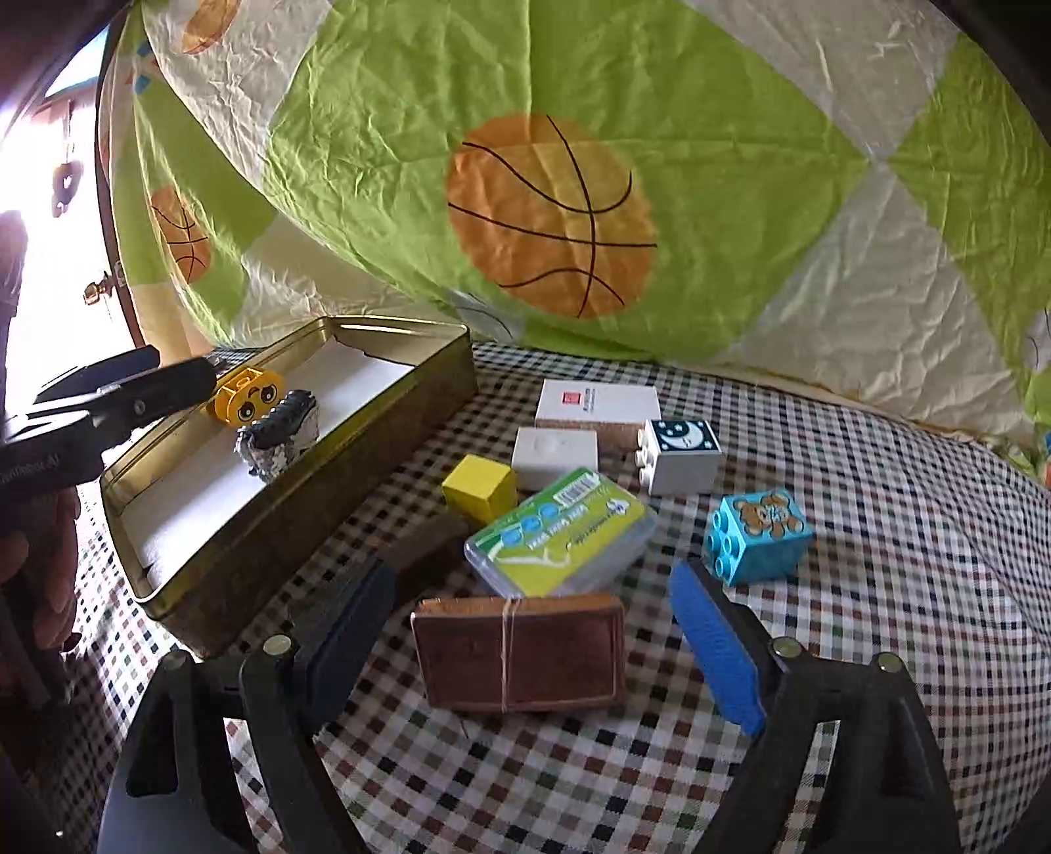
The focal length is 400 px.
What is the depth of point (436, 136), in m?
0.223
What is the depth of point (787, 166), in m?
0.171
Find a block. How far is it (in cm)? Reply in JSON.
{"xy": [760, 535], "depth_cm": 15.3}
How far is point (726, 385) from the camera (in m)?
0.301
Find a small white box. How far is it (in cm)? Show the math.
Location: (545, 454)
Edges: (512, 458), (597, 462)
Span in the image = √((597 - 512)² + (462 - 458)²) = 85 px
Physical span ≈ 4.6 cm
Distance from the camera = focal length · physical span / span in the image = 400 · 4.6 / 85 = 21.6 cm
